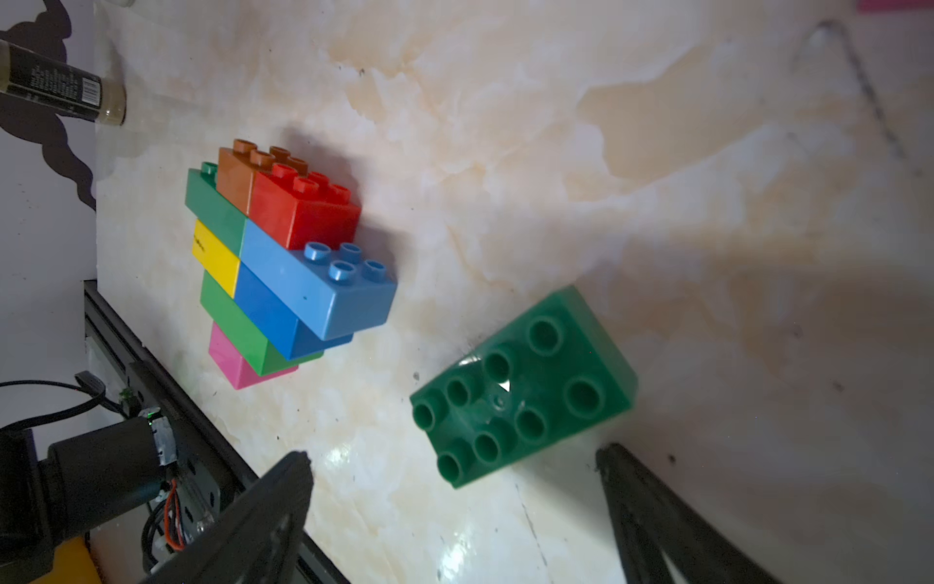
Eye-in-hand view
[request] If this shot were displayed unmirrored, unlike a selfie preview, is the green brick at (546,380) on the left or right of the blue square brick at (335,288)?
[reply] right
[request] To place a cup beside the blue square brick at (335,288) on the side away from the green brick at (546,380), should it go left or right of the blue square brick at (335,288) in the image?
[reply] left
